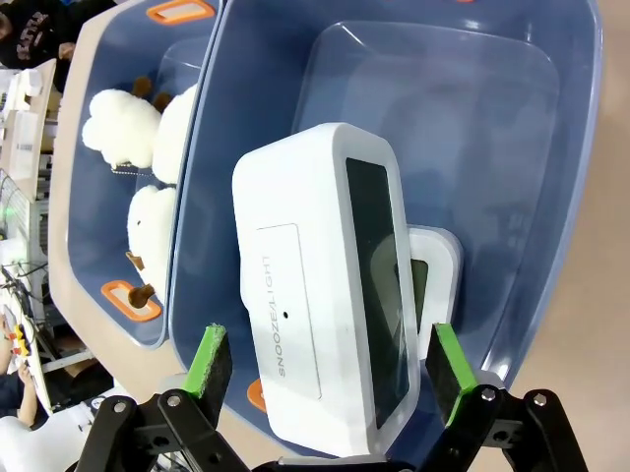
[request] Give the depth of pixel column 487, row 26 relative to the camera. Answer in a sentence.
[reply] The depth is 17.8 centimeters.
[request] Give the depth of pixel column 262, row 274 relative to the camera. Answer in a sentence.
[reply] The depth is 13.8 centimeters.
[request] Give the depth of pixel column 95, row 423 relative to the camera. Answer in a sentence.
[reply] The depth is 8.0 centimeters.
